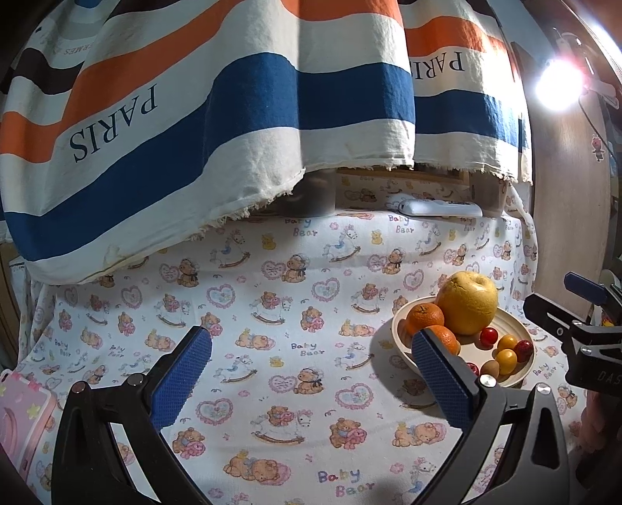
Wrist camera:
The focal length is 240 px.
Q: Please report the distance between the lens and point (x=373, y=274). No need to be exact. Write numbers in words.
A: Thirty-one centimetres.
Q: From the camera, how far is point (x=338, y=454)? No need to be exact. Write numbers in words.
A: Fourteen centimetres.
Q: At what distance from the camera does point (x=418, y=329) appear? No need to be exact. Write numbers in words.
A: Twenty-five centimetres.
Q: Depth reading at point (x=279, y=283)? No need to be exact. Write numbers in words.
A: Twenty-nine centimetres.
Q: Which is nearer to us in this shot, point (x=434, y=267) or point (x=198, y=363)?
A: Point (x=198, y=363).
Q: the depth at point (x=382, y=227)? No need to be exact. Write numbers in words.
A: Twenty-nine centimetres.
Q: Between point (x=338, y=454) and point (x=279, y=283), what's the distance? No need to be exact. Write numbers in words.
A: Twenty centimetres.
